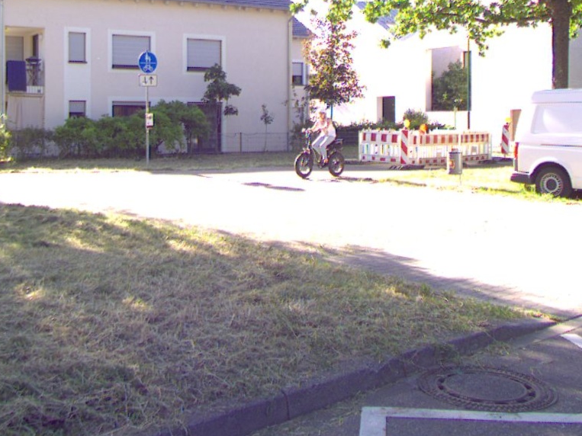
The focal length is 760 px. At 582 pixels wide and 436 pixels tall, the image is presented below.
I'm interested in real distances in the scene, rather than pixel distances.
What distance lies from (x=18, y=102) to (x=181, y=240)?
2434cm

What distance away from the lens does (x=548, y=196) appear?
1447cm

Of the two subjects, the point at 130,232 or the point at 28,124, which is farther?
the point at 28,124

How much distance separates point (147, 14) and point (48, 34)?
4.66 m

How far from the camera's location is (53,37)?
3049 centimetres

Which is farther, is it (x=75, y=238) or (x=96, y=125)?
(x=96, y=125)

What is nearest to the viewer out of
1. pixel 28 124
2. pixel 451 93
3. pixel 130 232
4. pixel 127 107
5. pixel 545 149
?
pixel 130 232

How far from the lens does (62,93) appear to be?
30995 mm

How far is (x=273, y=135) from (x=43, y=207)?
27021 millimetres

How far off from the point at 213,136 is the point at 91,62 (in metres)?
6.96

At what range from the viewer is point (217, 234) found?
29.4 ft

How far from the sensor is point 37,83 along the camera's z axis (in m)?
30.6

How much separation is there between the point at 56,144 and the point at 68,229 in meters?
23.5

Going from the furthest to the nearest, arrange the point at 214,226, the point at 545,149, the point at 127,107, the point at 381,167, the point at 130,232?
the point at 127,107
the point at 381,167
the point at 545,149
the point at 214,226
the point at 130,232

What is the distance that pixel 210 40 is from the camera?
3483cm

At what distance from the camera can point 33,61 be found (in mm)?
30314

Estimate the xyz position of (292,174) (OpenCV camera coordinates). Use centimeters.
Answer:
(1, -104, 1867)

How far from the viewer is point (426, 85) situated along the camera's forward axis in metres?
54.5

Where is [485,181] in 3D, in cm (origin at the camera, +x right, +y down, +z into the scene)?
(411, -79, 1676)

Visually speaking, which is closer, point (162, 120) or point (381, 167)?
point (381, 167)

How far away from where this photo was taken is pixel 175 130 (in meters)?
30.1

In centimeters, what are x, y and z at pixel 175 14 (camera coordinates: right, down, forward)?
(-531, -888, 3348)

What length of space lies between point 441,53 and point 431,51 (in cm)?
397
